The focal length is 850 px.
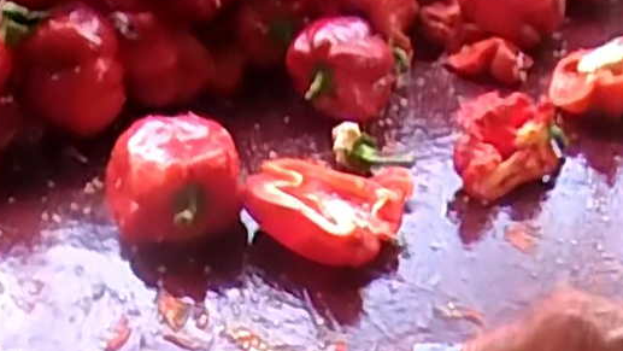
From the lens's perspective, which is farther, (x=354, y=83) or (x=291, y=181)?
(x=354, y=83)

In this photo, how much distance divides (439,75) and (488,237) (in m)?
0.252

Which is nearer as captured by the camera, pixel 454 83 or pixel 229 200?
pixel 229 200

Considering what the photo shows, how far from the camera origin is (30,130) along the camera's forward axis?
76.7cm

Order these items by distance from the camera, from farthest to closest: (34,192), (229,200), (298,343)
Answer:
1. (34,192)
2. (229,200)
3. (298,343)

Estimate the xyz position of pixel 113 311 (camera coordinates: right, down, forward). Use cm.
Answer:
(-14.4, 9.9, 62.1)

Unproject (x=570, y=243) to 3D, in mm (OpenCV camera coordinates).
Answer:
(200, 52, 651)

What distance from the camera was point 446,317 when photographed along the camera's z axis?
23.79 inches

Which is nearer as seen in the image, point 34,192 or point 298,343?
point 298,343

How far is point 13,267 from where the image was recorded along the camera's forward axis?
2.178 feet

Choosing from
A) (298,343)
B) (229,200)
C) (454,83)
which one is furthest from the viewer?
(454,83)

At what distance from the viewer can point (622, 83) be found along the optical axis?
0.746m

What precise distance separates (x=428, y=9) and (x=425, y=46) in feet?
0.142

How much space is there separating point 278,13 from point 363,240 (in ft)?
1.025

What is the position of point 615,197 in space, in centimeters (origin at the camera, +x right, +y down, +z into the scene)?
(24.9, 1.8, 69.1)

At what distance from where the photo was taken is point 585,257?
638 millimetres

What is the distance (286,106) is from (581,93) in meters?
0.274

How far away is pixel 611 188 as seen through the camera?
697mm

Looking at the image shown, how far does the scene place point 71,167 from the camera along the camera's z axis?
770 mm

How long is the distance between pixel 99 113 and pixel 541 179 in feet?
1.277

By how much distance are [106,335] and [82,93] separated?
0.805 feet

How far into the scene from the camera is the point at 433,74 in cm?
86.6

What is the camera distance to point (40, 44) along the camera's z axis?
0.735 m
